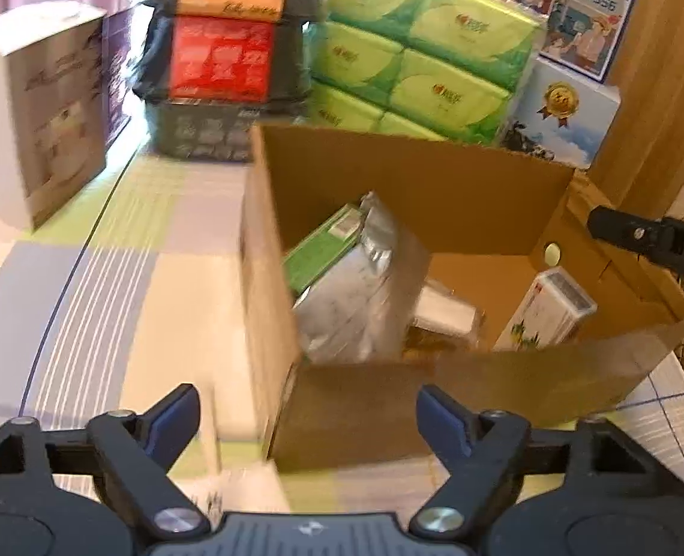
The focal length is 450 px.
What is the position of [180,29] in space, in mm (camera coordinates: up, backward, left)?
(251, -376, 157)

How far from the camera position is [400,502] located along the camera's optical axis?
0.263 meters

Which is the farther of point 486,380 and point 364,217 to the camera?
point 364,217

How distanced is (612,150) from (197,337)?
811 millimetres

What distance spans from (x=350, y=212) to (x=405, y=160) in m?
0.066

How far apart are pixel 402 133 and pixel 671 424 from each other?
1.451ft

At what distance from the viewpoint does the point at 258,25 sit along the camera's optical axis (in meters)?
0.390

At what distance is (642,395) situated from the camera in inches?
14.82

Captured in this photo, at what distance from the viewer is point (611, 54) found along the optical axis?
442 mm

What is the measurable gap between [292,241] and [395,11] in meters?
0.276

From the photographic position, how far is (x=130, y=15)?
37.8 centimetres

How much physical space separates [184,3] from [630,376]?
51.8cm

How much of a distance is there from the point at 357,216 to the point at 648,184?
2.588 ft

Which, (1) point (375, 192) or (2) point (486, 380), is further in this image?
(1) point (375, 192)

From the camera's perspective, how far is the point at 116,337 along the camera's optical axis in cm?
30.1

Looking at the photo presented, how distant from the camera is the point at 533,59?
1.298 feet

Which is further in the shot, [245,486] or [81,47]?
[81,47]

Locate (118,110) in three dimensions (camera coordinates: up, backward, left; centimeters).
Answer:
(20.1, -45.5, 26.1)

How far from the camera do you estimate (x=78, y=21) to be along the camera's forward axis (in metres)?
0.289

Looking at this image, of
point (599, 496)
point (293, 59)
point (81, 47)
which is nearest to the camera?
point (599, 496)

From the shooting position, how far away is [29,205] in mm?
332

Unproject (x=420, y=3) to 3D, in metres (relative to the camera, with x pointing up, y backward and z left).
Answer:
(0.287, -0.398, -0.085)

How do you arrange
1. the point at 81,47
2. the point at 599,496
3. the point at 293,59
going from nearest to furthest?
the point at 599,496, the point at 81,47, the point at 293,59
